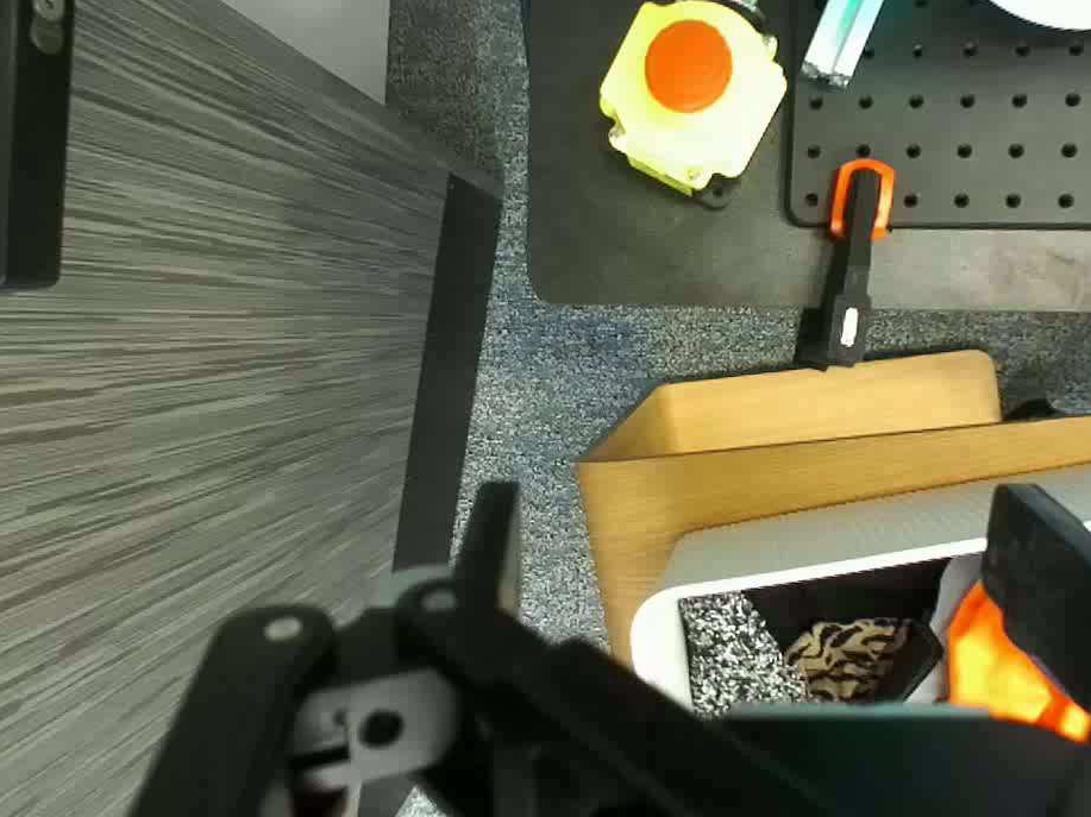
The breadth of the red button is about 45 mm.
